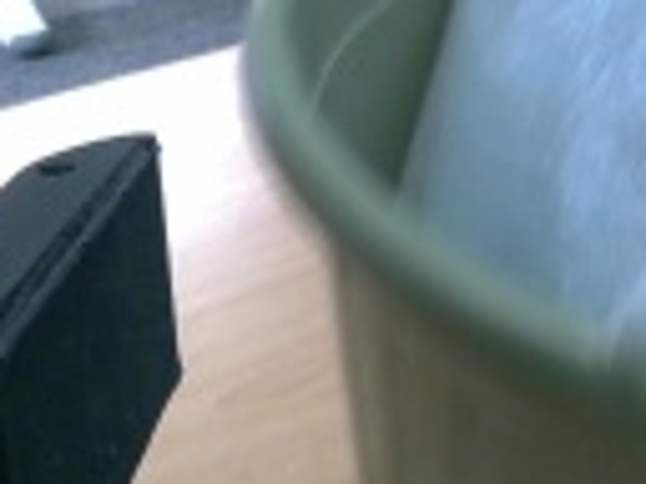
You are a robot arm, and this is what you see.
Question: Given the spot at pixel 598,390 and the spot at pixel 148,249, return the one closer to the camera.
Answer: spot at pixel 148,249

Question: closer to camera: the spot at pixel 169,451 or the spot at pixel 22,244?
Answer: spot at pixel 22,244

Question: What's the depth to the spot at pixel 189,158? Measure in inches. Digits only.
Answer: 19.7

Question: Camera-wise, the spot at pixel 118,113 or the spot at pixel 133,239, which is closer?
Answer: spot at pixel 133,239

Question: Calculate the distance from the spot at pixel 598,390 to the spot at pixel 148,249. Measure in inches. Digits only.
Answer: 2.7

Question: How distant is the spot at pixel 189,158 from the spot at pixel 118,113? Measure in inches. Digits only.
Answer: 2.0

